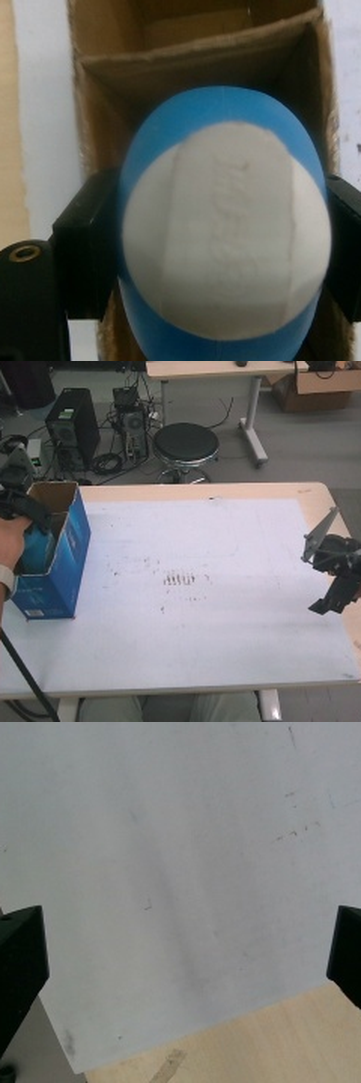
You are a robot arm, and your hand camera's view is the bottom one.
| camera-to-white board at <200, 835> distance | 23.4 centimeters. |
| nearest pick (the spot at <227, 748>, the spot at <357, 953>) | The spot at <357, 953>. |
| the spot at <26, 991> or the spot at <59, 794> in front | The spot at <26, 991>. |
| depth to the spot at <242, 936> | 24.5 centimeters. |
| estimated 3D distance, the white board at <200, 835> to the spot at <155, 910> | 6.3 centimeters. |
| depth of the spot at <229, 933> | 24.4 centimeters. |
| the spot at <155, 910> depth | 23.7 centimeters. |
